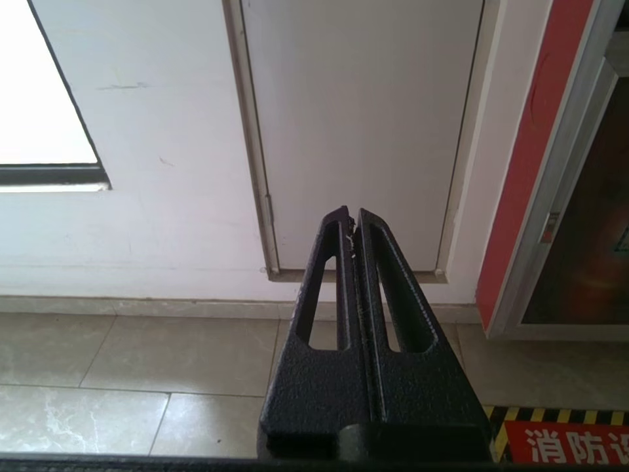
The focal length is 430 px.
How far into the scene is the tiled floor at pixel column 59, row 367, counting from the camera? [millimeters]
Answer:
It's roughly 1390 millimeters from the lens.
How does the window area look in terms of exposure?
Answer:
The window is overexposed and appears almost pure white.
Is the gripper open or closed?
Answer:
The gripper is closed, with its two black fingers together.
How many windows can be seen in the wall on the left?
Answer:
There is one window visible on the left.
